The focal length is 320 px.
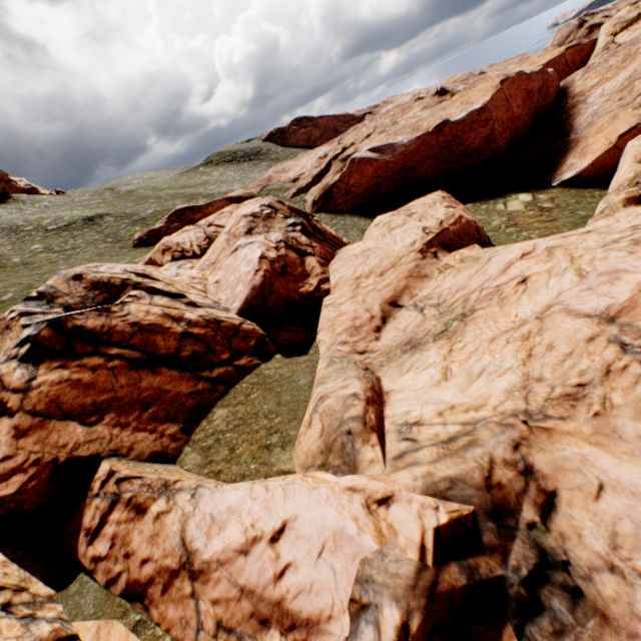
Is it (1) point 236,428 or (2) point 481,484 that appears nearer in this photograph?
(2) point 481,484

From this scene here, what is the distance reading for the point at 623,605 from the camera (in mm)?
7531

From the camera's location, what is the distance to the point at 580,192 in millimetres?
31188

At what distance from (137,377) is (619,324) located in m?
19.5

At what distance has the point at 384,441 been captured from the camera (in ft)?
39.7

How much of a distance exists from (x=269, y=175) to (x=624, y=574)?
58.0m

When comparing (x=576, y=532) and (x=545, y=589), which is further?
(x=576, y=532)

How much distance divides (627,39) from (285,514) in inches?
3140

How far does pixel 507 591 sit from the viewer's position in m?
8.33

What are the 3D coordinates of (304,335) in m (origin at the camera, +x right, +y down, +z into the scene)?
(-1.00, 0.94, 20.64)

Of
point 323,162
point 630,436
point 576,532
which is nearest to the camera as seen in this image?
point 576,532

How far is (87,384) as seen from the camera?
14.4m

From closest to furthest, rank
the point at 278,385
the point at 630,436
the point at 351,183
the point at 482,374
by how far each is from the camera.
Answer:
the point at 630,436
the point at 482,374
the point at 278,385
the point at 351,183

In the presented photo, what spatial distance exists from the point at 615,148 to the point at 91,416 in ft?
150

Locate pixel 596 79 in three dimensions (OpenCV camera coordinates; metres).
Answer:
(37.15, -32.43, 43.16)

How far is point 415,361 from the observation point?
15.5 m

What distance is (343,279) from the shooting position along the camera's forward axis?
72.5 ft

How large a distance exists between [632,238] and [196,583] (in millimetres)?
19704

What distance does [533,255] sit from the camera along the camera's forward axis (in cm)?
1428

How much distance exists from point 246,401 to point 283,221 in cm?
1529

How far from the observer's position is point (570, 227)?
26.3 meters

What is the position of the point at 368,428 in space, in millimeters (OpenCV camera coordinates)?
(1763, 3989, 11875)

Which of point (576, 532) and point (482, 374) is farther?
point (482, 374)
